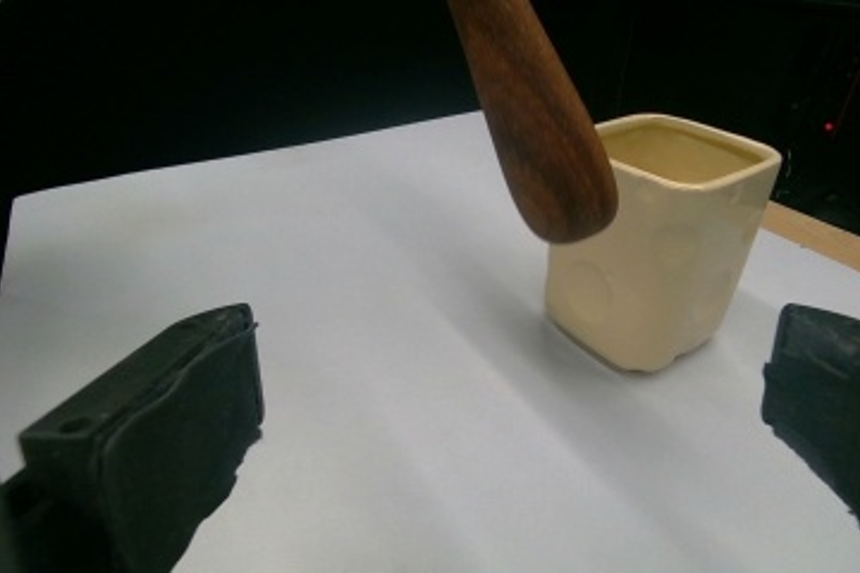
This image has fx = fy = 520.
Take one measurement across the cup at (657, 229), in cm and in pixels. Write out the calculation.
True size ≈ 13.2 cm
Endpoints: (608, 361), (697, 124)
Size in pixels = √((697 - 608)² + (361 - 124)²) = 253 px
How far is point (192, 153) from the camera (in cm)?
71.1
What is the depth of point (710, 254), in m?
0.23
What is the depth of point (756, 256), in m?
0.37
